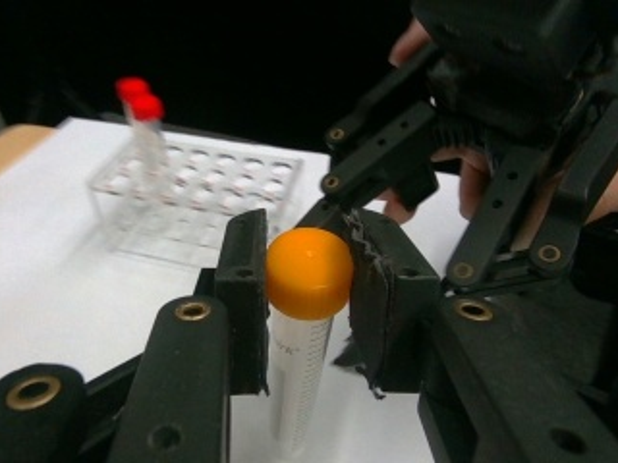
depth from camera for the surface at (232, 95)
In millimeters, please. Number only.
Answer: 1060
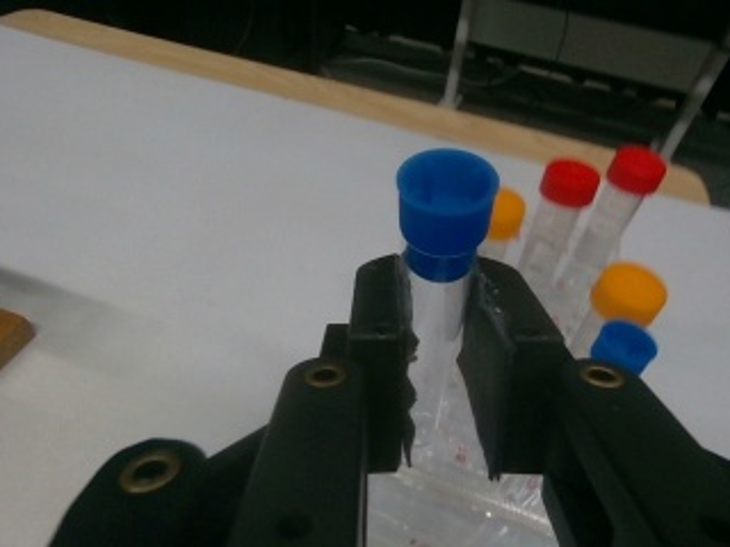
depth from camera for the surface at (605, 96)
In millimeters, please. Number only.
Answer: 1953
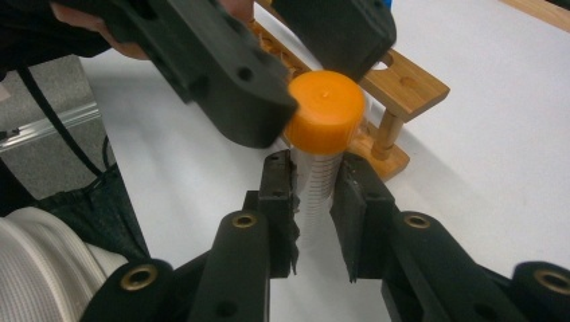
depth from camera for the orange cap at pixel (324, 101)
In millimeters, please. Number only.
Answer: 61
